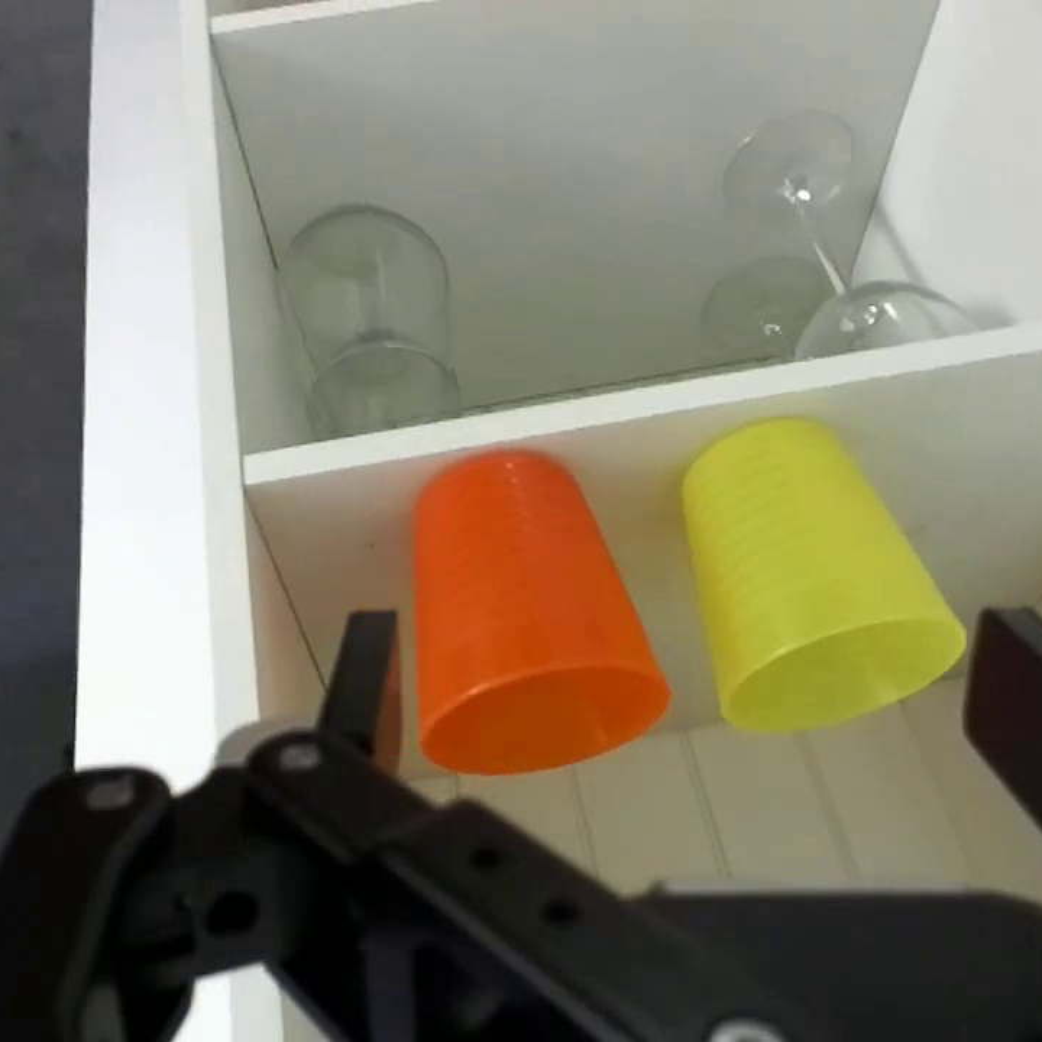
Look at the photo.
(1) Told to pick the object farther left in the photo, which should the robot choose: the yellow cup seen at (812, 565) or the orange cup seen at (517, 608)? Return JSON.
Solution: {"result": "the orange cup"}
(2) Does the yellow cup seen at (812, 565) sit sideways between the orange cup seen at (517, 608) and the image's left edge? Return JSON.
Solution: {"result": "no"}
